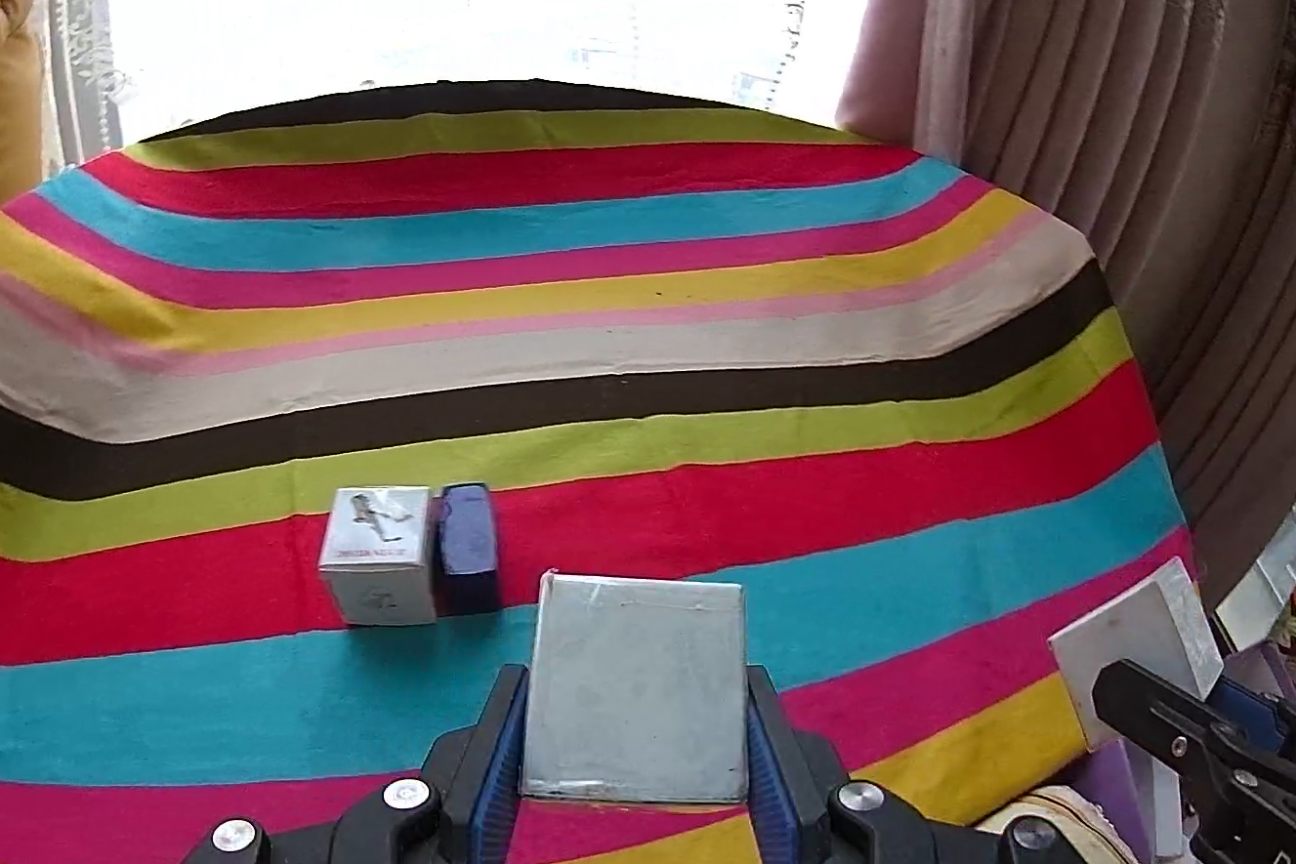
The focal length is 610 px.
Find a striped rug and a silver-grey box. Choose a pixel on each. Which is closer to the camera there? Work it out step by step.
Striped rug: pixel (815, 368), depth ≈ 39.7 cm
Silver-grey box: pixel (637, 708), depth ≈ 10.1 cm
Comparison: 10.1 < 39.7
Answer: silver-grey box
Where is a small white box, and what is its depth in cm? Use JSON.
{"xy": [376, 549], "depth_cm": 20.6}
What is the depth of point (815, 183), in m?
0.517
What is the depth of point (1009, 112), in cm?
41.1
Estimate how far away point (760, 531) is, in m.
0.290
